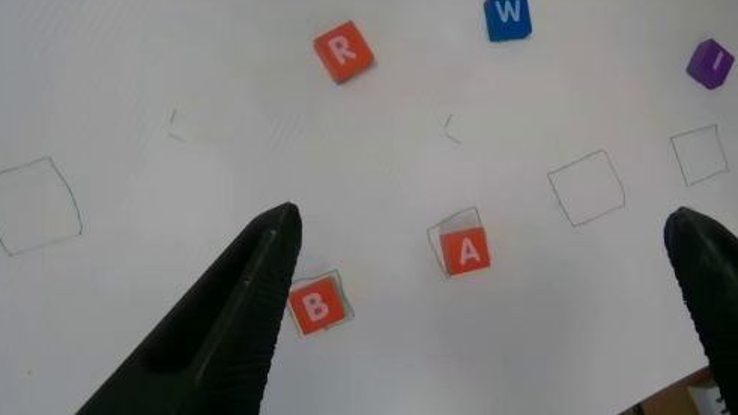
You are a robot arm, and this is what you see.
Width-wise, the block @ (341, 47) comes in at 31 mm.
